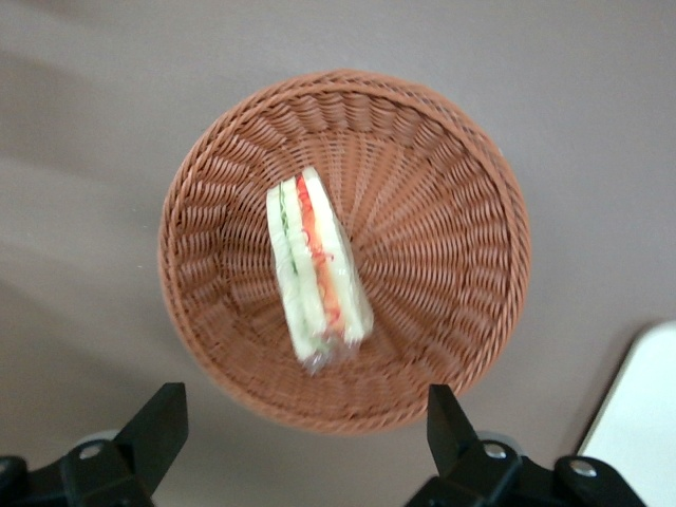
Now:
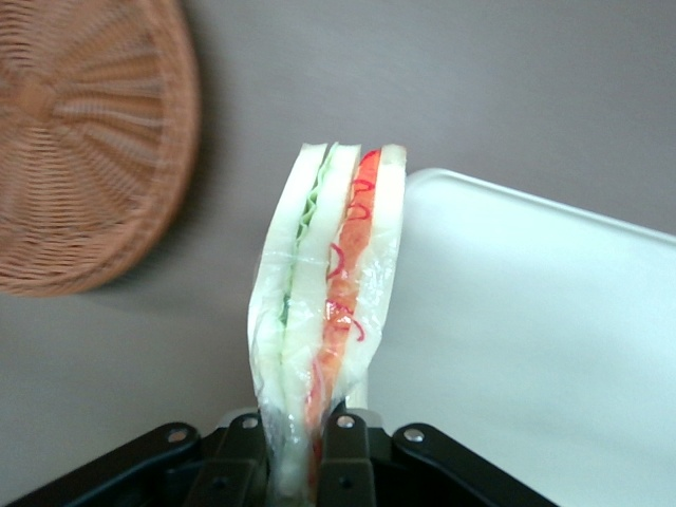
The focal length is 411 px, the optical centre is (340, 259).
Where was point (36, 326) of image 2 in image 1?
[284, 440]
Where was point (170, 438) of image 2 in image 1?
on the gripper
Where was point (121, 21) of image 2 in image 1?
[436, 200]
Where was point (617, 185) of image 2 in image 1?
out of view
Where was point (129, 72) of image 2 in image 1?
[434, 239]
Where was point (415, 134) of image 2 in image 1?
[654, 293]
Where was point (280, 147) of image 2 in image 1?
[543, 298]
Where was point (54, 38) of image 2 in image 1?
[369, 208]
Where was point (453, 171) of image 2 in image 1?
out of view
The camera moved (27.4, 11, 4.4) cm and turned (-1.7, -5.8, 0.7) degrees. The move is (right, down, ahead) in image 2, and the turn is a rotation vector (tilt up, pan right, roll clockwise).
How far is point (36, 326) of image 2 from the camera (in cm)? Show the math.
In image 1: (284, 440)
Lens distortion: small
Corrected for the turn = (284, 440) rotated by (1.7, 5.8, -0.7) degrees = (328, 425)
Parallax in x = 328 − 36 = 292 px
Pixels from centre = 328 − 340 = -12 px
Depth = (focal length × move right − pixels from centre × move ahead) ÷ parallax = (411 × 27.4 − (-12) × 4.4) ÷ 292 = (11261.4 − (-52.8)) ÷ 292 = 11314.2 ÷ 292 = 38.7 cm
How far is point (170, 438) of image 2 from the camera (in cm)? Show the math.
In image 1: it moves with the camera, so can't triangulate
Estimated depth ≈ 10.6 cm
